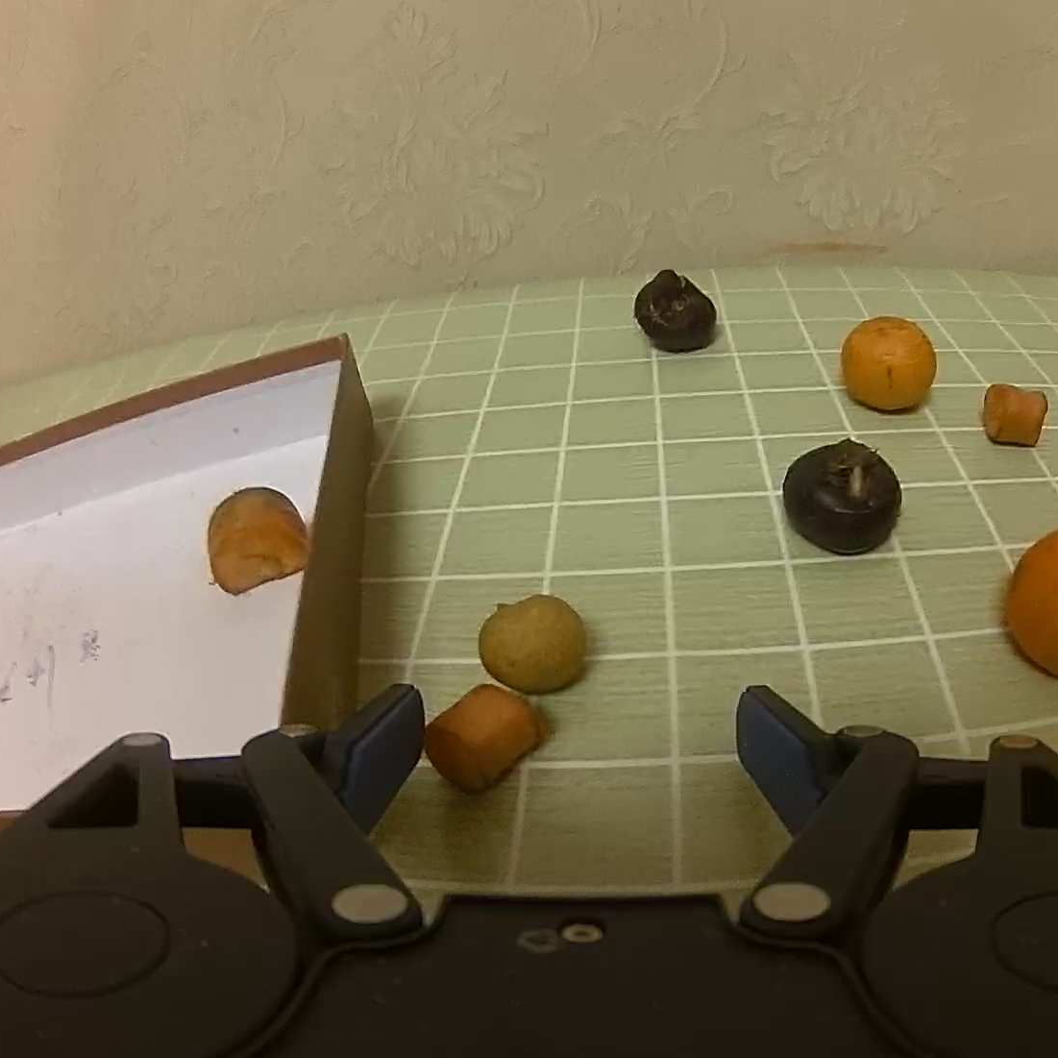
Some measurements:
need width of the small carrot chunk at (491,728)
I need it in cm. About 3 cm
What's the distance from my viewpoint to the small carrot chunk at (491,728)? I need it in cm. About 17 cm
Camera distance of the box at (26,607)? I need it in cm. About 24 cm
